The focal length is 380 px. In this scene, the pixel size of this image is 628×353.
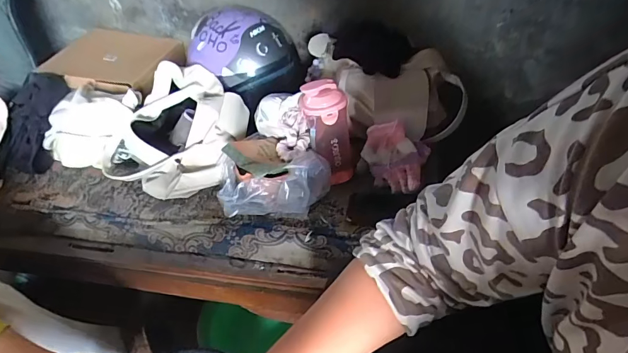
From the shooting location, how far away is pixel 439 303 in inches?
14.24

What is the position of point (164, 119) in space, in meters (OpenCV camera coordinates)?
(-0.308, -0.117, 0.790)

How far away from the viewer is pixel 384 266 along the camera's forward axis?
1.205 feet

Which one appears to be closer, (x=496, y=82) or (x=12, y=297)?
(x=12, y=297)

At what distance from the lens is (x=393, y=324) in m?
0.369

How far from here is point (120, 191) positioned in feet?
2.477

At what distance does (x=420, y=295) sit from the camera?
36.2 cm

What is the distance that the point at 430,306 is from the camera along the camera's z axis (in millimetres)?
362

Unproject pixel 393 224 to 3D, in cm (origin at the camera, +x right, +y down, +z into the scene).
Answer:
(8.2, 5.0, 39.7)

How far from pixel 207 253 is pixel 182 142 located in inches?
8.99

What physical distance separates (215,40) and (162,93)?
149 millimetres

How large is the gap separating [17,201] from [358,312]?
732 millimetres

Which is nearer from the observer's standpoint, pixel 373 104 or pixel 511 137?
pixel 511 137

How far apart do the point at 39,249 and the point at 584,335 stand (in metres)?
0.843

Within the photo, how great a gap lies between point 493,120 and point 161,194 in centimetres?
79.9

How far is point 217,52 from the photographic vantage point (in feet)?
2.582

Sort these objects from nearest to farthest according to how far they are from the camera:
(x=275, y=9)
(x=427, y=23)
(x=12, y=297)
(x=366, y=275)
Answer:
(x=366, y=275), (x=12, y=297), (x=275, y=9), (x=427, y=23)

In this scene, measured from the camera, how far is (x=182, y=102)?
783mm

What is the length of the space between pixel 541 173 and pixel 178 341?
0.989 m

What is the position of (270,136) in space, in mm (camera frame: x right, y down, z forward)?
(-86, -78, 750)

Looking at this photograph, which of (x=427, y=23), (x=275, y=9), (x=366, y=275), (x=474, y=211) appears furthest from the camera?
(x=427, y=23)

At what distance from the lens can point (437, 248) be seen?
34.4cm

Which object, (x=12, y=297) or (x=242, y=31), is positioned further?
(x=242, y=31)
